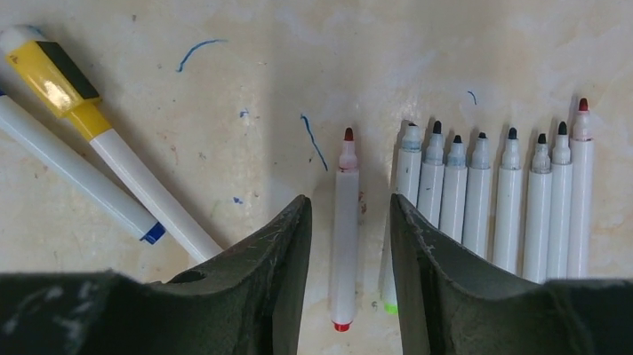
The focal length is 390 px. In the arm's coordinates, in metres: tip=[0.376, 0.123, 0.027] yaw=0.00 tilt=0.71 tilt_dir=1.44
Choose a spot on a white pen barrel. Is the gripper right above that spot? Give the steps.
White pen barrel: pixel (8, 116)
Going straight down, the gripper lands at: (349, 198)
Gap right in the picture ≈ -0.117 m
Gap up in the picture ≈ 0.034 m
Picture right, in the arm's axes = (cos(yaw), sin(yaw)) = (cos(0.00), sin(0.00)) = (1.000, 0.000)
Picture up, in the arm's axes = (-sin(yaw), cos(yaw)) = (0.000, 1.000)
Move = gap right × picture right + gap up × picture up = -0.117 × (1.000, 0.000) + 0.034 × (0.000, 1.000) = (-0.117, 0.034) m
New position = tip + move = (0.376, 0.123) + (-0.117, 0.034) = (0.259, 0.157) m
Distance to move = √((-0.117)² + 0.034²) = 0.122 m
Lined up (within 0.02 m)? 0.122 ≥ 0.02, so no
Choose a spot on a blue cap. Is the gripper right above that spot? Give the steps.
Blue cap: pixel (155, 232)
Going straight down, the gripper lands at: (349, 198)
Gap right in the picture ≈ -0.075 m
Gap up in the picture ≈ -0.011 m
Picture right, in the arm's axes = (cos(yaw), sin(yaw)) = (cos(0.00), sin(0.00)) = (1.000, 0.000)
Picture up, in the arm's axes = (-sin(yaw), cos(yaw)) = (0.000, 1.000)
Move = gap right × picture right + gap up × picture up = -0.075 × (1.000, 0.000) + (-0.011) × (0.000, 1.000) = (-0.075, -0.011) m
New position = tip + move = (0.376, 0.123) + (-0.075, -0.011) = (0.301, 0.112) m
Distance to move = √((-0.075)² + (-0.011)²) = 0.076 m
Lined up (within 0.02 m)? 0.076 ≥ 0.02, so no
